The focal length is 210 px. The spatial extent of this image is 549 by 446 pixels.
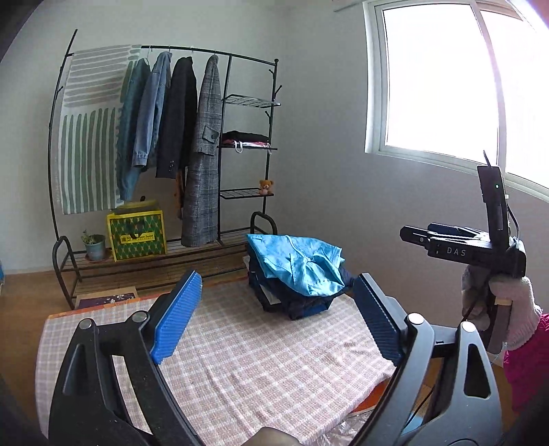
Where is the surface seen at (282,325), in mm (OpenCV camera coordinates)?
(24, 342, 619)

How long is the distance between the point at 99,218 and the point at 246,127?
4.437 feet

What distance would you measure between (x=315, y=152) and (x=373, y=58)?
884mm

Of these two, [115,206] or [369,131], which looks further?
[369,131]

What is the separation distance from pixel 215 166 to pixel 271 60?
50.26 inches

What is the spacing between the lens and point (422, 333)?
2.55 inches

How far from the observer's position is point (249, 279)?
0.821 m

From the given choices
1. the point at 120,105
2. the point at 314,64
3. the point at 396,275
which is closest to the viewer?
the point at 120,105

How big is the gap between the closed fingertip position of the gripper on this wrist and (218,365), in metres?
0.487

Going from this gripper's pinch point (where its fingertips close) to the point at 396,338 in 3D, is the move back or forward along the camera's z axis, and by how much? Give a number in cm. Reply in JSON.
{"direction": "back", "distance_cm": 5.8}

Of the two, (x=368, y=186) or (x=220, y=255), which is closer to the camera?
(x=368, y=186)

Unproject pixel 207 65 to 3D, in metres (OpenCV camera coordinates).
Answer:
(-0.341, -0.772, 0.828)

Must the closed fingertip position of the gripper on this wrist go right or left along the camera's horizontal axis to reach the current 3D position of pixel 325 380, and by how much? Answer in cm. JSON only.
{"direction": "right", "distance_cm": 12.9}

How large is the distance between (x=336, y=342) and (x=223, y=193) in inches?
44.84

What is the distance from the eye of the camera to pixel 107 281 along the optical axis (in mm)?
1059

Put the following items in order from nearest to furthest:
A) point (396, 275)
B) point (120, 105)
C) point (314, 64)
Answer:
point (120, 105) < point (396, 275) < point (314, 64)

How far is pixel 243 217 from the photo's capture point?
1.769m

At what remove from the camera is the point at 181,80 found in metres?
0.772

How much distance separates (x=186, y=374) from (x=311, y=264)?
0.514 meters

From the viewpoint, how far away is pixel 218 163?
1.139 meters

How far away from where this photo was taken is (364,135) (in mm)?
1204

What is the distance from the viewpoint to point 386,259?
1156 mm

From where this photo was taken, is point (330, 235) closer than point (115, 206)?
No

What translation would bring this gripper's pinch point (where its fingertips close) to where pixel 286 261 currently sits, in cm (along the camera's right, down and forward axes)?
(3.6, 10.5, 53.8)

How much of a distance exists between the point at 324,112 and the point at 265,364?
1586mm

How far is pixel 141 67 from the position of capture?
0.660m

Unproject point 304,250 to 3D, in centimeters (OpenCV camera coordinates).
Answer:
(11.0, 12.2, 78.7)
